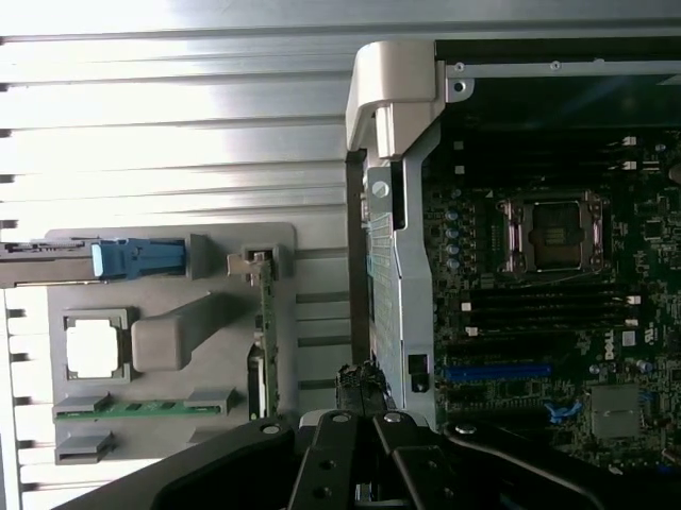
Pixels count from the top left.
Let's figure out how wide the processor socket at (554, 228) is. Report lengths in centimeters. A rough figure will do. around 8 centimeters
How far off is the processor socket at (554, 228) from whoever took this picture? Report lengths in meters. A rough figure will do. around 0.36 meters
